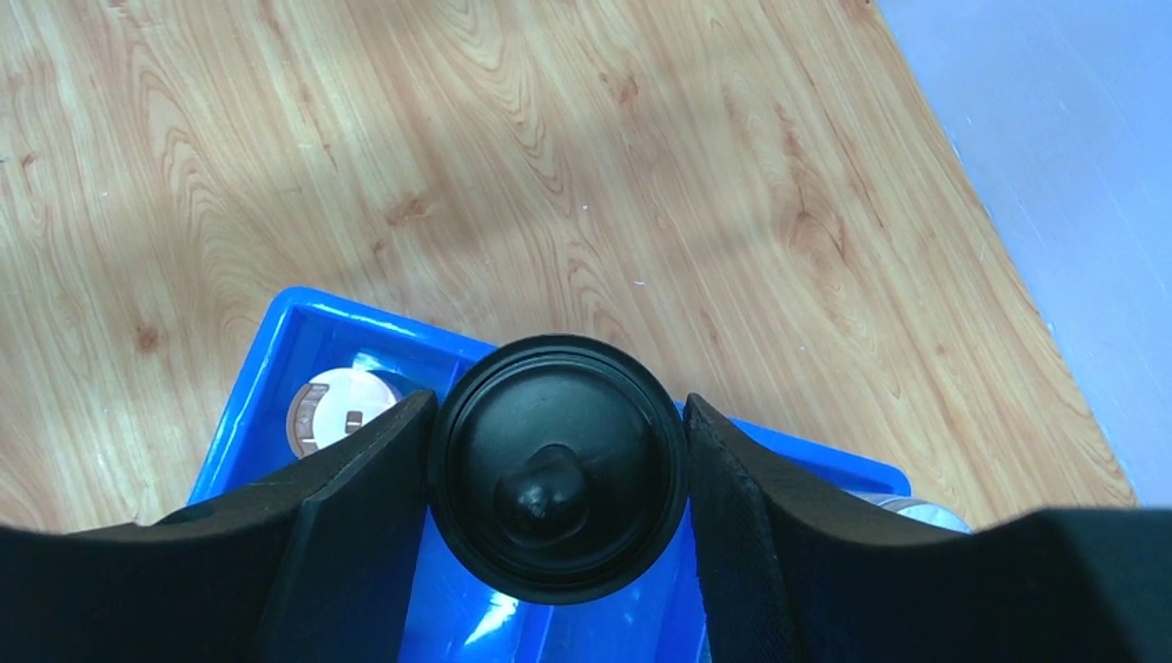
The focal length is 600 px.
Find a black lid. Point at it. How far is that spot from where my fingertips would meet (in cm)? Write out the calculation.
Where the fingertips would meet: at (557, 406), depth ≈ 14.9 cm
Black lid: at (559, 455), depth ≈ 11.8 cm
Ahead = object depth - fingertip depth = 11.8 - 14.9 = -3.1 cm
Right of the fingertips ≈ 0.2 cm
Down from the fingertips ≈ 0.6 cm
Distance = √(ahead² + right² + down²) = √((-3.1)² + 0.2² + 0.6²) = 3.2 cm
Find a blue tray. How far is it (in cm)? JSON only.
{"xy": [324, 332], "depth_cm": 31.6}
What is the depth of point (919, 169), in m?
0.468
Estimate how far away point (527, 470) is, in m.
0.113
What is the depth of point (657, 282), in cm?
41.1
